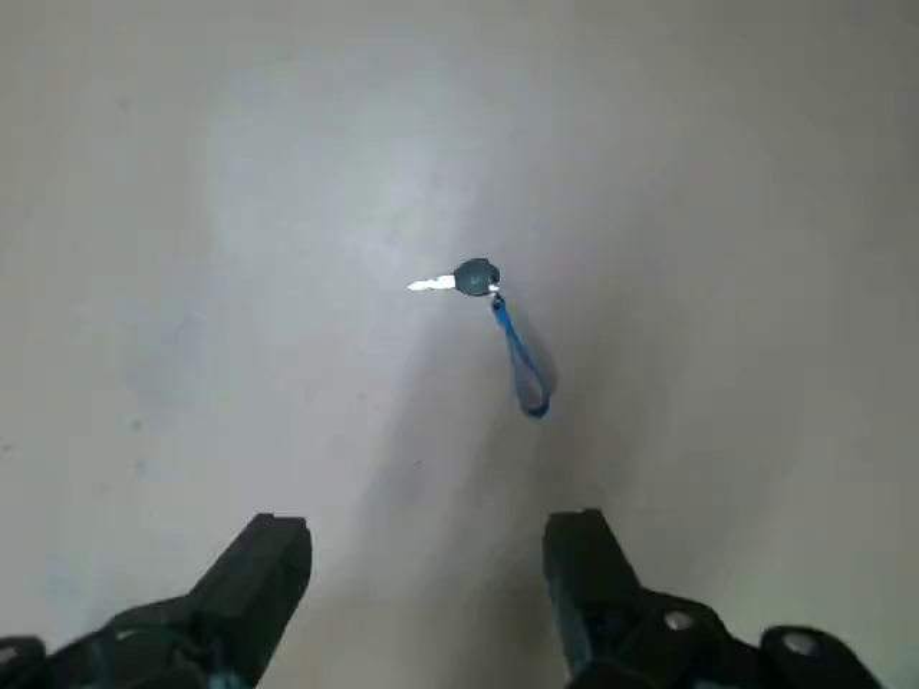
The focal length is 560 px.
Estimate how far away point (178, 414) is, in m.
0.43
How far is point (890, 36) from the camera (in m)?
0.40
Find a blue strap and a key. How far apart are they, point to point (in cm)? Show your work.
Blue strap: at (532, 388), depth ≈ 43.2 cm
Key: at (477, 279), depth ≈ 41.6 cm
Offset in the image plane ≈ 9.3 cm
Depth offset = 43.2 - 41.6 = 1.6 cm
Straight-line distance = sqrt(offset in the image plane^2 + depth offset^2) = sqrt(9.3^2 + 1.6^2) = 9.4 cm
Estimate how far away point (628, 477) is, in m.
0.45
